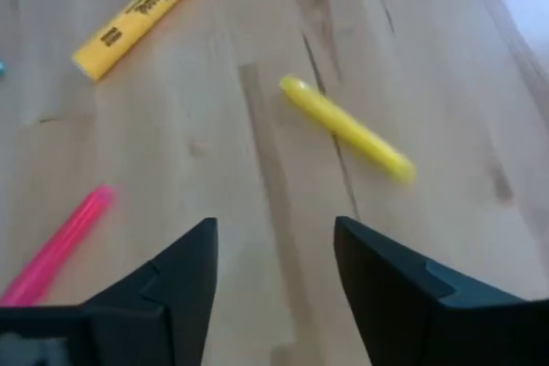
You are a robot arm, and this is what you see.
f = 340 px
If something were placed exactly halfway between the pink marker @ (24, 293) and the yellow marker @ (336, 119), would it appear to the left of the pink marker @ (24, 293)?
no
If the yellow marker @ (336, 119) is tapped gently on its right side as the camera sees it, so it shifts a bit, are the pink marker @ (24, 293) and the yellow marker @ (336, 119) further apart or closer together afterwards?
closer together
